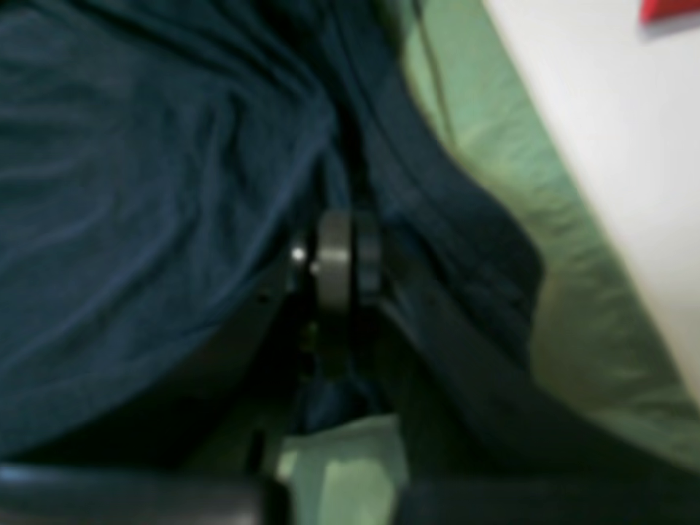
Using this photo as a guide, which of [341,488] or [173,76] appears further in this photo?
[173,76]

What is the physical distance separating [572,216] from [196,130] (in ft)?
0.54

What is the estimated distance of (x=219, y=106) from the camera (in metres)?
0.19

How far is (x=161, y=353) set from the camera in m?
0.16

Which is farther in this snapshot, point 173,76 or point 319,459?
point 173,76

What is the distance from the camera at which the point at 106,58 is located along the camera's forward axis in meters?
0.21

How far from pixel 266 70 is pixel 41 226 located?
0.14 m

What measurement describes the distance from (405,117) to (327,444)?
0.418 feet

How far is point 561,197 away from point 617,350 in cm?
5.4

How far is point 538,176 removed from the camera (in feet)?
0.48

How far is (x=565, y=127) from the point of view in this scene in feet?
0.49

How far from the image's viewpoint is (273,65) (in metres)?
0.18

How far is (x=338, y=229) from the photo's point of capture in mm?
98

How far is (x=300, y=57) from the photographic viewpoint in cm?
18.2

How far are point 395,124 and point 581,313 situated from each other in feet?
0.32

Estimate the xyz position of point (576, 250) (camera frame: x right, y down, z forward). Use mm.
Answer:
(78, -4, 138)

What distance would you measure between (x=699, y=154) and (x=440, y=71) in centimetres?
9.6

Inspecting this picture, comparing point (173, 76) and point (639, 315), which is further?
point (173, 76)

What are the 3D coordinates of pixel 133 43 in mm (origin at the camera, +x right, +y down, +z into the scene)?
(-116, -117, 211)

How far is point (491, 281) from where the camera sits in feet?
0.46

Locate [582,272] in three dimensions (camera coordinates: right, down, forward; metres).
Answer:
(0.078, 0.003, 0.136)
